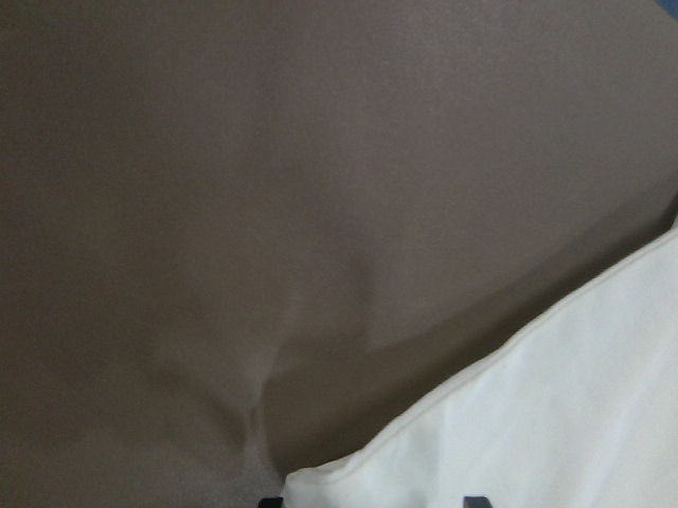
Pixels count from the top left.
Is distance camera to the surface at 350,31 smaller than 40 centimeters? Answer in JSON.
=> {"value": true}
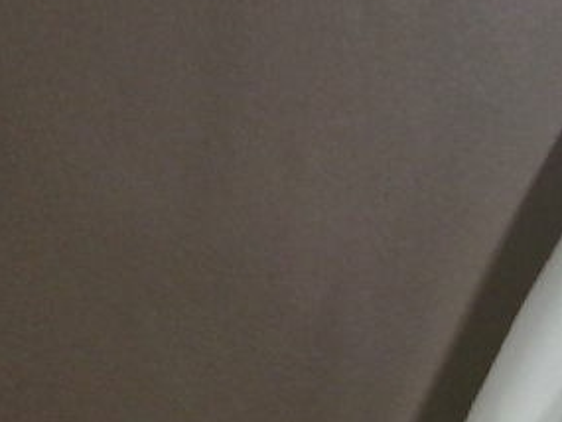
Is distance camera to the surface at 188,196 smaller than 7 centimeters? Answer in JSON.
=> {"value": false}
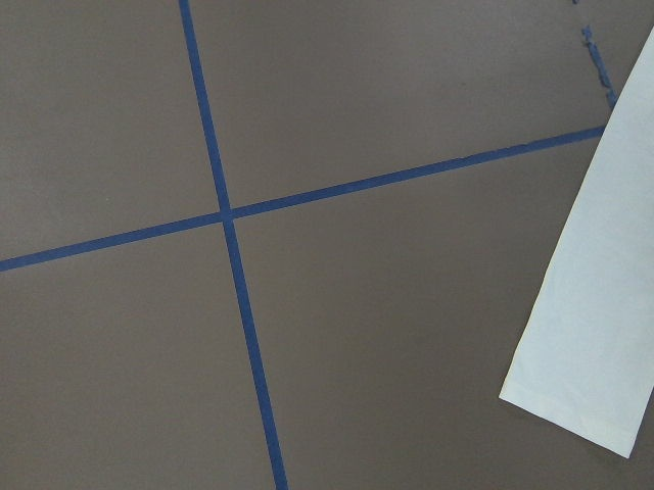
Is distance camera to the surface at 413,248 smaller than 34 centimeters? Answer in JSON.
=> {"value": false}
